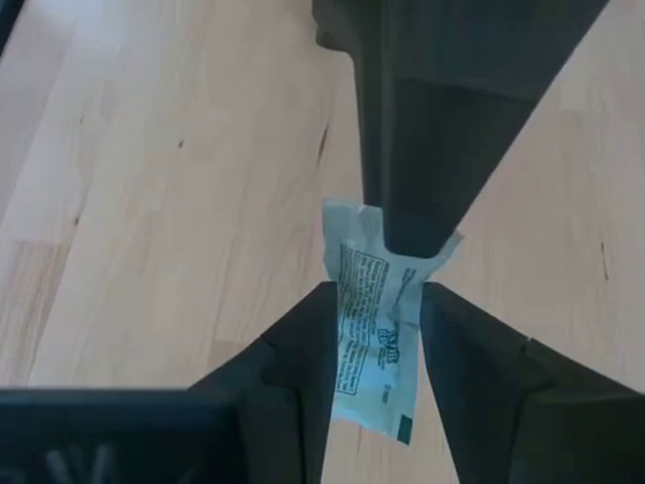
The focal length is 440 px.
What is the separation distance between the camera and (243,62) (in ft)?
0.962

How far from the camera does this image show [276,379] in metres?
0.061

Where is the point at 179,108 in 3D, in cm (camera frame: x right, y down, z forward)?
(-9.2, -8.7, 28.4)

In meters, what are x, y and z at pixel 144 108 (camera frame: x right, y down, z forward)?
(-0.115, -0.087, 0.286)

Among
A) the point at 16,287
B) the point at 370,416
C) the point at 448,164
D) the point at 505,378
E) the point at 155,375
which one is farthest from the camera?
the point at 16,287

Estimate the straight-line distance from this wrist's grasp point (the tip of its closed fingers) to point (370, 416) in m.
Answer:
0.026

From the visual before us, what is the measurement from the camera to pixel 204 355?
230mm

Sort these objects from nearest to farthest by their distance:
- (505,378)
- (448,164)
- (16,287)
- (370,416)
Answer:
(505,378) → (448,164) → (370,416) → (16,287)

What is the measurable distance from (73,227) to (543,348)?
10.45 inches

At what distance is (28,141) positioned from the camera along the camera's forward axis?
0.284m

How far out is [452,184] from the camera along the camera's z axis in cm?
8.8

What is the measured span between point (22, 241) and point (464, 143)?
0.271 meters

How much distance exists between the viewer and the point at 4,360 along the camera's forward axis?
237 mm

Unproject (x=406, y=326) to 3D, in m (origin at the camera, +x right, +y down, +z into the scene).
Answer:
(0.020, 0.020, 0.105)

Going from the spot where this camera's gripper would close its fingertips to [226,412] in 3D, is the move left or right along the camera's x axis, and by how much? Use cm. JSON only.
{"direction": "left", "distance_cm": 2.1}

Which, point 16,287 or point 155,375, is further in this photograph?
point 16,287

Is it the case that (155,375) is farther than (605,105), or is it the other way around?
(605,105)

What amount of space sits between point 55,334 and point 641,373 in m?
0.308

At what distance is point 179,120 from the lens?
28.1cm

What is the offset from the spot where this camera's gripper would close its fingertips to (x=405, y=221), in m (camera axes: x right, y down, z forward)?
(0.004, -0.023, -0.017)

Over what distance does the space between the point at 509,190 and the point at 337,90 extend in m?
0.124

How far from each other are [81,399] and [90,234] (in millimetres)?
253

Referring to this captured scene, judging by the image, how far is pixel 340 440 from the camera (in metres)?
0.213

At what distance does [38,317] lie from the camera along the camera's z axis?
0.243 m

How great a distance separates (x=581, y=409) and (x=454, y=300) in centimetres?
4.7

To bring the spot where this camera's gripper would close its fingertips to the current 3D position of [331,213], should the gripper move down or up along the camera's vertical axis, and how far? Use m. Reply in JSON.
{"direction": "up", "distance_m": 0.025}

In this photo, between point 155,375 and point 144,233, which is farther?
point 144,233
